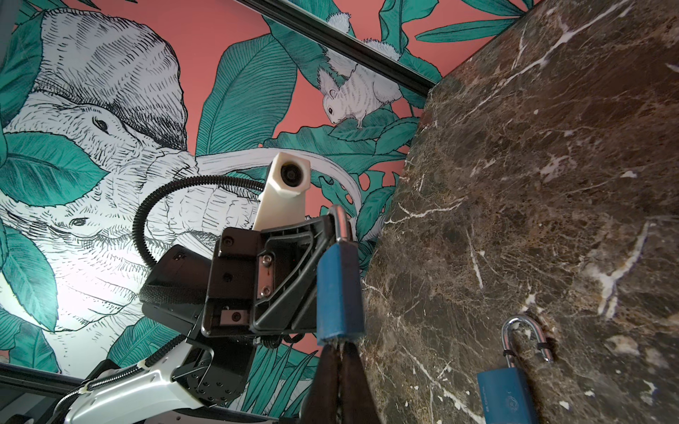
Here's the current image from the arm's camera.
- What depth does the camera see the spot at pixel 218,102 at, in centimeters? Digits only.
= 60.2
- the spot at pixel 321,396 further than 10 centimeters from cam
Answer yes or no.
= no
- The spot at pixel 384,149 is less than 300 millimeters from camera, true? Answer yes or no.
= no
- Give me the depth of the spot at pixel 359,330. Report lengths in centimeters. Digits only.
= 8.4
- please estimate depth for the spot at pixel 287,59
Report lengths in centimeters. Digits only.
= 62.4
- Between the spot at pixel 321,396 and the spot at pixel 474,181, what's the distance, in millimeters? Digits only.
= 372
